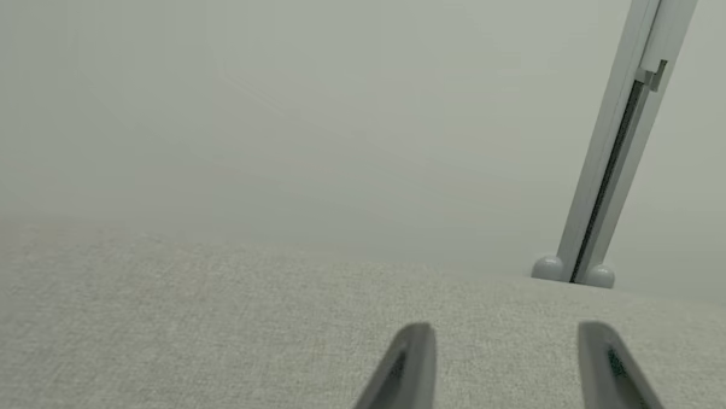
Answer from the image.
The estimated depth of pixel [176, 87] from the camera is 0.708 m.
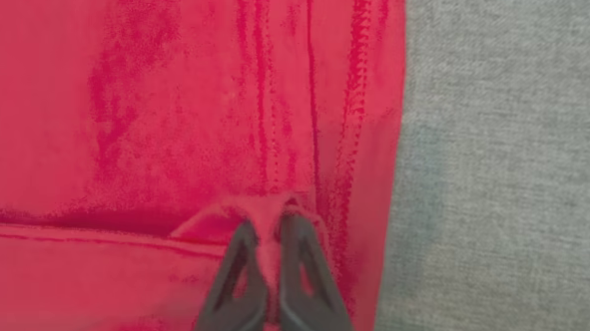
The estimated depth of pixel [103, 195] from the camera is 0.149 m.
